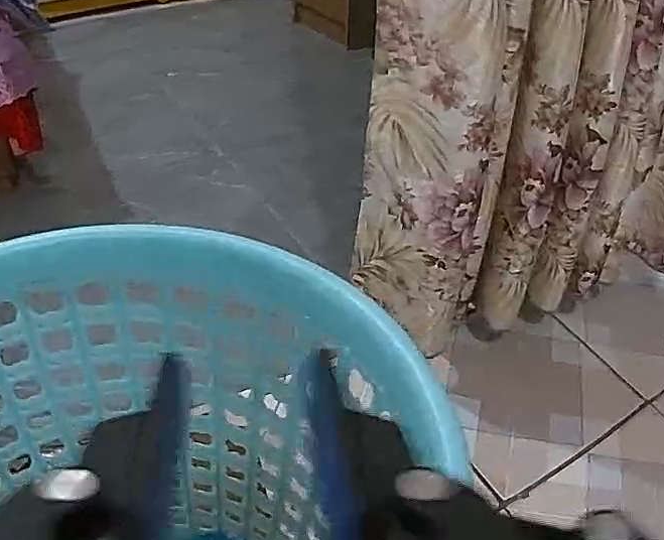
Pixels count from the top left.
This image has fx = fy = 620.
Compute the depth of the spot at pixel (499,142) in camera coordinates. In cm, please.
The spot at pixel (499,142) sits about 65.8 cm away.
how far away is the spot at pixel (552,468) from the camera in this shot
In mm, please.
It's roughly 752 mm from the lens.
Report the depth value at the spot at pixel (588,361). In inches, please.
The camera is 35.2 in from the spot at pixel (588,361).
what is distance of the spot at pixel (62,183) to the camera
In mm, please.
Somewhere near 1224 mm.
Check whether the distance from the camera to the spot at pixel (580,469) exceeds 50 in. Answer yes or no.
No
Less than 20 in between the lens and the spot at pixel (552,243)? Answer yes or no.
No
